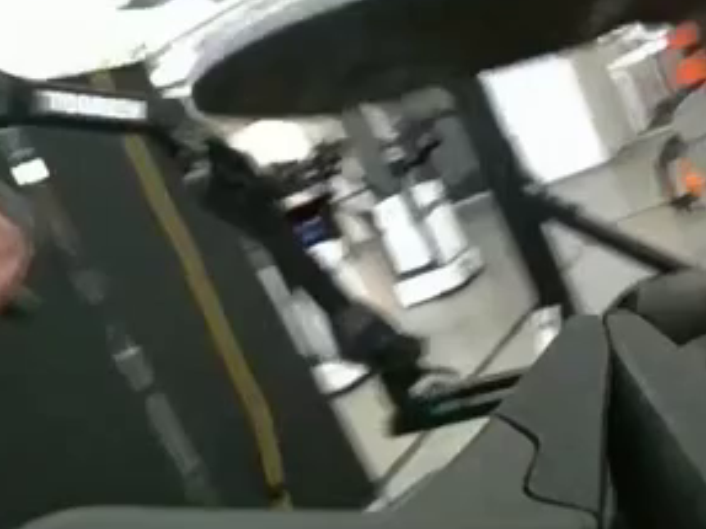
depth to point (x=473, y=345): 12.5 ft
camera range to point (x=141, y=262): 8.5 ft
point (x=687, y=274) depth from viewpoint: 2.4 ft
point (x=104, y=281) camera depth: 8.2 ft
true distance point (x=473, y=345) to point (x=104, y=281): 6.1 ft
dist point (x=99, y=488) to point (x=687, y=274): 6.7 ft
